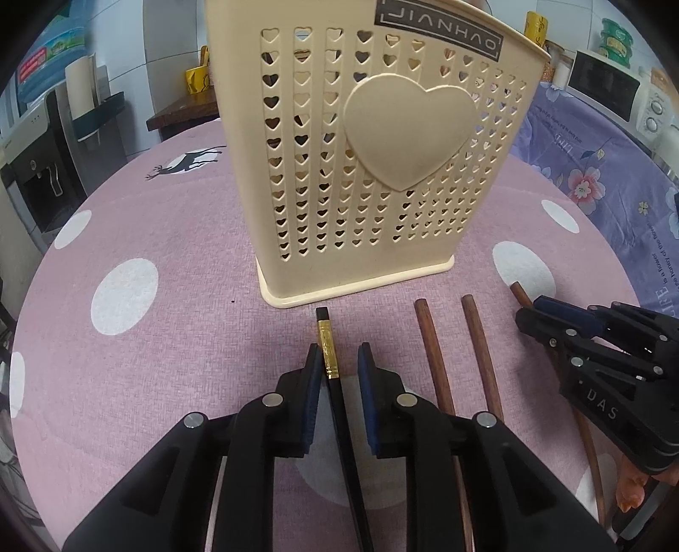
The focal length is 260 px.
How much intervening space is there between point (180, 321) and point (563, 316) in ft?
0.796

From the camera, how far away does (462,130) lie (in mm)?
84

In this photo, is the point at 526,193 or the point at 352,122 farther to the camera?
the point at 526,193

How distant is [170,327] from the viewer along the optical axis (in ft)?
0.438

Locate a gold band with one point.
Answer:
[328, 361]

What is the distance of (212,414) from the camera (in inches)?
4.22

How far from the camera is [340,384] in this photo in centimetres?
12.3

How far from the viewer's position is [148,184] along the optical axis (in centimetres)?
23.3

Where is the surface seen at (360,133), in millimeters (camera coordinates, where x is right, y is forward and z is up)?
(7, 77, 51)

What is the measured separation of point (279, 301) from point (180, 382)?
0.243 feet

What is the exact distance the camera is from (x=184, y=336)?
131mm

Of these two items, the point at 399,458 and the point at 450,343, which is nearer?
the point at 399,458

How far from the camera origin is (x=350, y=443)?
0.341 feet

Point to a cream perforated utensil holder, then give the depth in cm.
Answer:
[374,162], 8.9 cm

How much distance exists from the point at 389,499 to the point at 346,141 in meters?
0.149

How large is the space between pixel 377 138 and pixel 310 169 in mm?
26

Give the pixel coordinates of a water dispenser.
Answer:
[37,162]

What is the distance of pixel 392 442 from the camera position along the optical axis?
0.066 metres

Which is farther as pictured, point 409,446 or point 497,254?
point 497,254

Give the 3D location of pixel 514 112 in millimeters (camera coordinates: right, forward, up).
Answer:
(79, 79, 79)
